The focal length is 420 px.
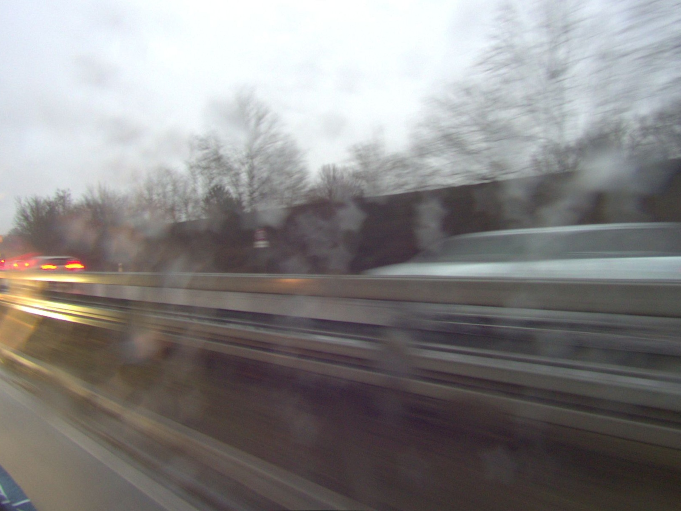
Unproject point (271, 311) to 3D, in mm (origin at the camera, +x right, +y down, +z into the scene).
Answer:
(-1809, 1422, 11075)

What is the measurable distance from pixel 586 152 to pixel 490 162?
6.06 meters

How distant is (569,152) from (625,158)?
230 cm

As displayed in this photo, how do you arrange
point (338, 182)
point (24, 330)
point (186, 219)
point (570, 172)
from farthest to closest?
1. point (186, 219)
2. point (338, 182)
3. point (570, 172)
4. point (24, 330)

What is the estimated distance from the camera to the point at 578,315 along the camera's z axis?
8.60 ft

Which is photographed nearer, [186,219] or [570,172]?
[570,172]

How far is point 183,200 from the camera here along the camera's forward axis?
4124cm

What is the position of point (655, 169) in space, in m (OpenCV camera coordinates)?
(13.97, -3.70, 19.45)

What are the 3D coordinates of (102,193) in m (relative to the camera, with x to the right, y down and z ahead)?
(-33.08, -8.35, 57.69)

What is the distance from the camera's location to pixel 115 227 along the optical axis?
56.3 metres

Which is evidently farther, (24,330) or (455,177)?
(455,177)

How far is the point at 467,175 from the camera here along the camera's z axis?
23848mm

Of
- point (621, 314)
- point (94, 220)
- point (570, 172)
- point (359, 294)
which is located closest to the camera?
point (621, 314)

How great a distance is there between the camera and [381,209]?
1071 inches

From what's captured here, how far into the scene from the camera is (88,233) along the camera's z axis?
50344mm

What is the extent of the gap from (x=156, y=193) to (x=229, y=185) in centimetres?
1387

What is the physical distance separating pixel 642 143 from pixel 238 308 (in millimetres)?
16635

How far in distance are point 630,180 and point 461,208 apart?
24.9 feet

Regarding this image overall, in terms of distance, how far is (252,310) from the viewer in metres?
11.3

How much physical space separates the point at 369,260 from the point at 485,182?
7.82 metres

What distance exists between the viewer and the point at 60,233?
58712mm

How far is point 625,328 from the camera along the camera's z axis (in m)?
2.50

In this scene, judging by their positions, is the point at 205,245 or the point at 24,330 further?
the point at 205,245
